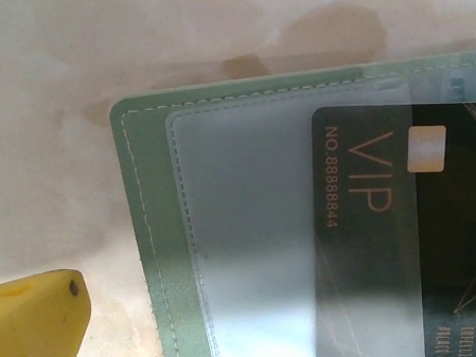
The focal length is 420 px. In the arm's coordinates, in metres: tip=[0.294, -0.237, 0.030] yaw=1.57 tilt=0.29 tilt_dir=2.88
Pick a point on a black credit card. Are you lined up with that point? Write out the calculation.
Black credit card: pixel (427, 244)
Spot straight below the gripper: (292, 274)
Gap right in the image ≈ 0.032 m
Gap up in the image ≈ 0.008 m
Image right, in the arm's axes = (cos(yaw), sin(yaw)) = (cos(1.57), sin(1.57)) = (0.001, 1.000)
Image up, in the arm's axes = (-sin(yaw), cos(yaw)) = (-1.000, 0.001)
Move = gap right × image right + gap up × image up = 0.032 × (0.001, 1.000) + 0.008 × (-1.000, 0.001) = (-0.008, 0.032) m
Target = tip + move = (0.294, -0.237) + (-0.008, 0.032) = (0.286, -0.205) m
Length of the move = √((-0.008)² + 0.032²) = 0.033 m
Lined up (within 0.02 m)? 0.033 ≥ 0.02, so no
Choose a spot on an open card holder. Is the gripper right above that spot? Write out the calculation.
Open card holder: pixel (140, 202)
Spot straight below the gripper: (292, 274)
Gap right in the image ≈ -0.037 m
Gap up in the image ≈ 0.017 m
Image right, in the arm's axes = (cos(yaw), sin(yaw)) = (cos(1.57), sin(1.57)) = (0.001, 1.000)
Image up, in the arm's axes = (-sin(yaw), cos(yaw)) = (-1.000, 0.001)
Move = gap right × image right + gap up × image up = -0.037 × (0.001, 1.000) + 0.017 × (-1.000, 0.001) = (-0.017, -0.037) m
Target = tip + move = (0.294, -0.237) + (-0.017, -0.037) = (0.277, -0.274) m
Length of the move = √((-0.017)² + (-0.037)²) = 0.041 m
Lined up (within 0.02 m)? 0.041 ≥ 0.02, so no
